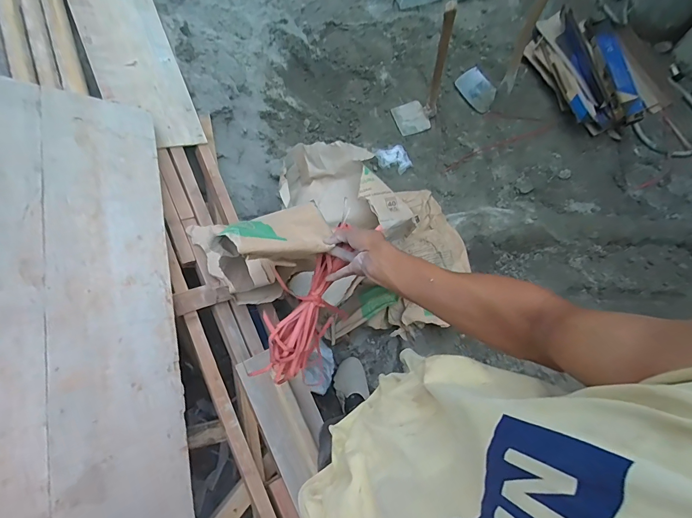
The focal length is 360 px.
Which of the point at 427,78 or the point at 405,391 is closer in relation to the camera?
the point at 405,391

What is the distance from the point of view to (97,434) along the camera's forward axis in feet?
2.48

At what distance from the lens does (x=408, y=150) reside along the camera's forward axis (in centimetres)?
178.1

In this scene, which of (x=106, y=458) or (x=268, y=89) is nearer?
(x=106, y=458)

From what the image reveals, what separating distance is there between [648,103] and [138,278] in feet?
7.43

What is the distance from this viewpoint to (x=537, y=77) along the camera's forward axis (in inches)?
70.05

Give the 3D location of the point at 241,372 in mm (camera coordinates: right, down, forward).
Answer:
(-289, 316, 1014)

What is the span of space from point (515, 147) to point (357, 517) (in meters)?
1.71

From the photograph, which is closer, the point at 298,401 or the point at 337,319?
the point at 298,401

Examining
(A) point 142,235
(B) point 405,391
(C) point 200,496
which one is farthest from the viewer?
(C) point 200,496

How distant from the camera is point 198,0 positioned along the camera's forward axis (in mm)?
1397

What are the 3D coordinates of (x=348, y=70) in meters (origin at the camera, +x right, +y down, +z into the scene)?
(0.013, -0.960, 1.851)

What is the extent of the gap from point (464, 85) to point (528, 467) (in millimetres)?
1922

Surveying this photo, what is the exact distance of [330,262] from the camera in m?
0.65

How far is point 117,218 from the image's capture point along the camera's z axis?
90.0cm

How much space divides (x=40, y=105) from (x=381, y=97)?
136.4cm

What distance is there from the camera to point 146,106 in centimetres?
108.6

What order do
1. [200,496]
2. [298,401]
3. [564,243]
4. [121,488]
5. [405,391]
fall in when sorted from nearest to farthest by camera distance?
1. [405,391]
2. [121,488]
3. [298,401]
4. [200,496]
5. [564,243]

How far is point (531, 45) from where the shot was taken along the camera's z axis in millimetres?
1800

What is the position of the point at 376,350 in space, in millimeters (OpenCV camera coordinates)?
(121, 368, 1457)

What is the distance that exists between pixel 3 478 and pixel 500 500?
2.863 ft

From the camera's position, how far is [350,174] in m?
1.16

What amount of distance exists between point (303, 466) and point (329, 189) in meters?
0.82
